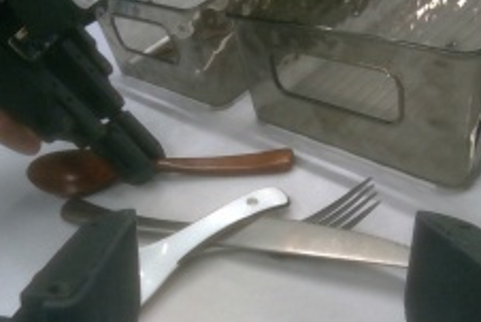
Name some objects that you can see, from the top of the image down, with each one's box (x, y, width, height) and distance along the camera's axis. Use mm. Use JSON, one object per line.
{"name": "silver fork", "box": [62, 179, 317, 58], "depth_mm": 243}
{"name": "white spoon", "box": [138, 188, 151, 117], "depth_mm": 234}
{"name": "silver knife", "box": [62, 198, 349, 69], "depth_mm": 227}

